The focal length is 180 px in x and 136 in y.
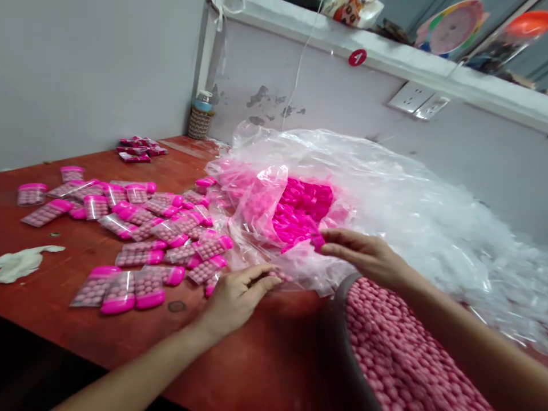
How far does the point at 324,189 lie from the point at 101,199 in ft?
1.96

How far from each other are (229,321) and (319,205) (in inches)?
17.81

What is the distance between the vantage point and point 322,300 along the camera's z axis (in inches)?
15.10

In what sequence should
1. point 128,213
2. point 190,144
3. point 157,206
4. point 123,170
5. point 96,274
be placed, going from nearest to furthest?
point 96,274, point 128,213, point 157,206, point 123,170, point 190,144

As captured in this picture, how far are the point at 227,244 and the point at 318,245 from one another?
180mm

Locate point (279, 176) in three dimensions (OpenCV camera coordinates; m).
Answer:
(0.012, -0.094, 0.438)

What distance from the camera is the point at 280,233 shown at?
43.0 cm

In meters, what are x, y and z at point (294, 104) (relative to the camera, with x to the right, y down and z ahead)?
(0.078, -0.524, 0.699)

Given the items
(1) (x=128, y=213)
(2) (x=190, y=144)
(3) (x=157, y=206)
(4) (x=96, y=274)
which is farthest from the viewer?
(2) (x=190, y=144)

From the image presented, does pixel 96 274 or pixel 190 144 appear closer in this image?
pixel 96 274

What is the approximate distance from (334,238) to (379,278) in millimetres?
75

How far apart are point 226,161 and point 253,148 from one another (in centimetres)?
11.3

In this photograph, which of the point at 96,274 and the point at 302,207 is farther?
the point at 302,207

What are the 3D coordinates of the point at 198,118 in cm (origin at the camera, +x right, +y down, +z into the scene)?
(-31.6, -48.4, 70.6)

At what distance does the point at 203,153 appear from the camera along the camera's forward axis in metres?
0.72

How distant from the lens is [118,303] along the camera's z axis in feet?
0.77

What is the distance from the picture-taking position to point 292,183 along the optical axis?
57.8 cm

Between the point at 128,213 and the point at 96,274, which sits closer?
the point at 96,274

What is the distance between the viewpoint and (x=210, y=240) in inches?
13.62

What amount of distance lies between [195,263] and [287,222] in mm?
261

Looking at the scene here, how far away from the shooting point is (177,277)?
29.4 centimetres

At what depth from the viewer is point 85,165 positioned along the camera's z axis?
1.412 ft

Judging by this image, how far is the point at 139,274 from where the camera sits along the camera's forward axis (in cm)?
27.6
